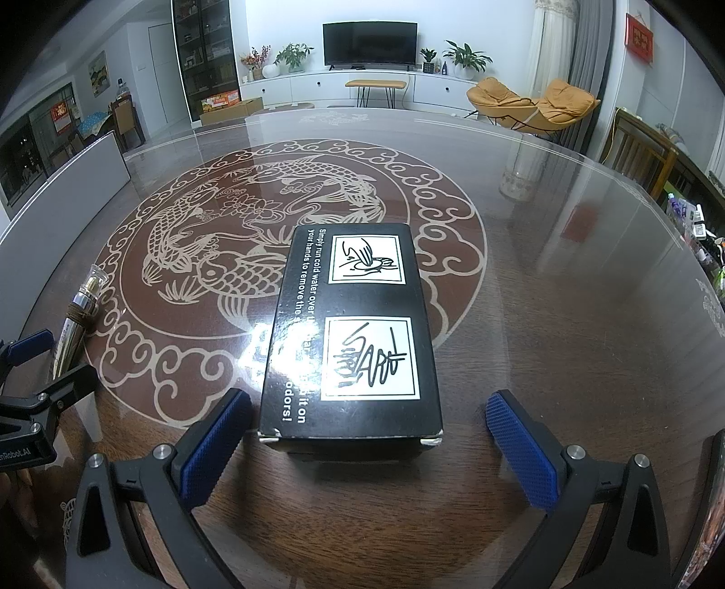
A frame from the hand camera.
Query: Along the viewing direction, how far away is the black box near 354,335? Answer in cm. Reply in plain English.
Result: The camera is 9.6 centimetres from the black box near 354,335.
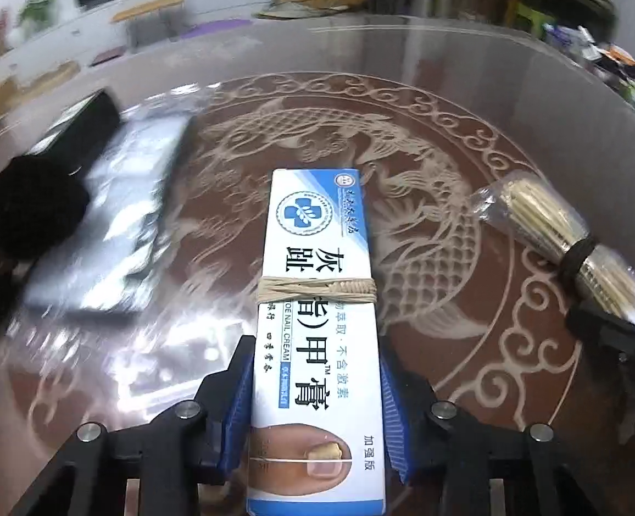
Query: Along the viewing direction, how far away is point 344,210? Answer in cm. Reply in plain English.
Result: The camera is 14.2 centimetres from point 344,210.
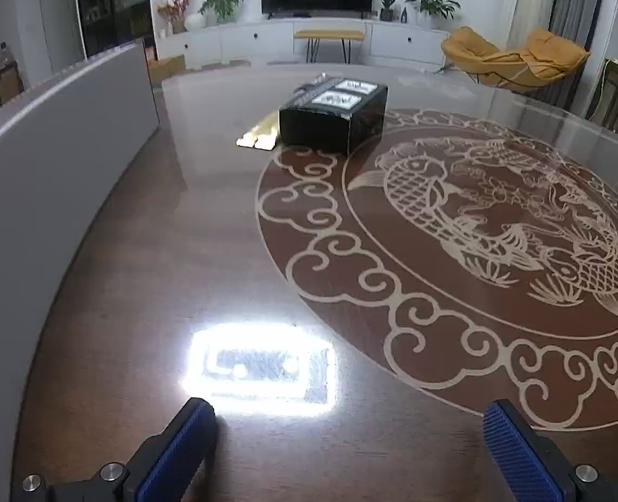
Query: Along the viewing direction, how far away is the black rectangular box near 332,115? Answer in cm. Reply in plain English.
Result: The camera is 22.8 centimetres from the black rectangular box near 332,115.
